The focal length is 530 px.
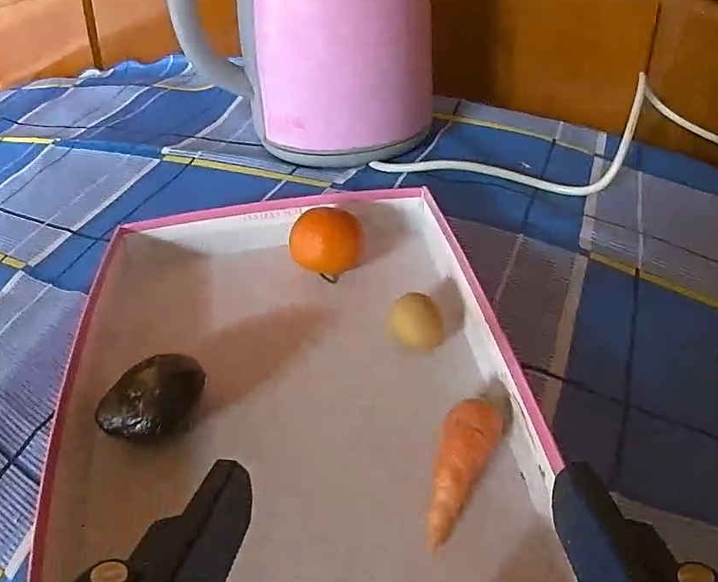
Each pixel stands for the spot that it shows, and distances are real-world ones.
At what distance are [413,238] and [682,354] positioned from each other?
16.9cm

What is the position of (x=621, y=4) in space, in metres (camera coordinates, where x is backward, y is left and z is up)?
(-0.389, -0.232, 0.267)

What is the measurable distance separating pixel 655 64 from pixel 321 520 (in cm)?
47.5

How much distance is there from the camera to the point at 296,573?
0.550 ft

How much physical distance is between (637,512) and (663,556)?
0.453ft

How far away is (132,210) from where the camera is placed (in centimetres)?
37.0

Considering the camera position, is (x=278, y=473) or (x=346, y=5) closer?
(x=278, y=473)

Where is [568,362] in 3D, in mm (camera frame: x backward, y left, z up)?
(-243, -102, -34)

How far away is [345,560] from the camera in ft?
0.561

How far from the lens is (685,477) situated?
0.629ft

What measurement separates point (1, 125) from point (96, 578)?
73.7 centimetres

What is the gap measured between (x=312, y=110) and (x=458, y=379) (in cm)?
22.7

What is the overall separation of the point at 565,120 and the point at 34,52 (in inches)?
34.19

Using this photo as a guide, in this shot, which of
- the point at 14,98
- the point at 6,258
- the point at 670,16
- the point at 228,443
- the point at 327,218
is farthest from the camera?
the point at 14,98

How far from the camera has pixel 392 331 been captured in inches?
10.13

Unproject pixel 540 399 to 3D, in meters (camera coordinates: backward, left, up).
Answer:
(-0.226, -0.081, -0.049)

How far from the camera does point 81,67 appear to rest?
2.385 feet

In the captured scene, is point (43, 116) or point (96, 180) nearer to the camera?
point (96, 180)

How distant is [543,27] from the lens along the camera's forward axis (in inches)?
17.20

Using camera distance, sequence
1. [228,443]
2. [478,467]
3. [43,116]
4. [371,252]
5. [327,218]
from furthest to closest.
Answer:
[43,116]
[371,252]
[327,218]
[228,443]
[478,467]

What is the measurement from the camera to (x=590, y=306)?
0.897 feet

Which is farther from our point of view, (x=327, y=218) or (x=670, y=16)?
(x=670, y=16)

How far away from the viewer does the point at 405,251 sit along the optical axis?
30.5 cm
